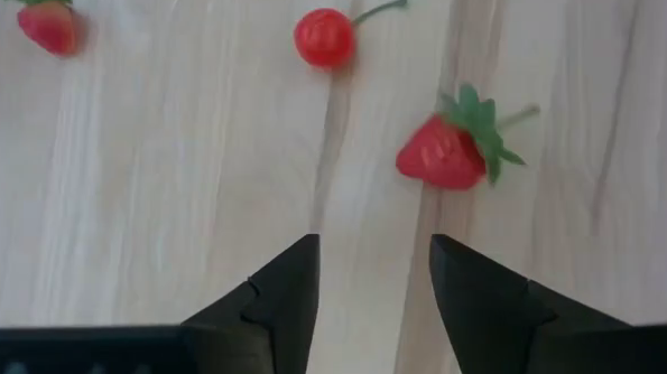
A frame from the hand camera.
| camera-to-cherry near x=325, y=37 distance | 0.147 metres. |
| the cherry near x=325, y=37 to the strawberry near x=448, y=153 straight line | 0.069 metres. |
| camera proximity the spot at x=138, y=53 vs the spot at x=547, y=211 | The spot at x=547, y=211. |
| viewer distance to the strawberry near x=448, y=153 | 0.146 metres. |
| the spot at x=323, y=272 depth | 0.165 metres. |
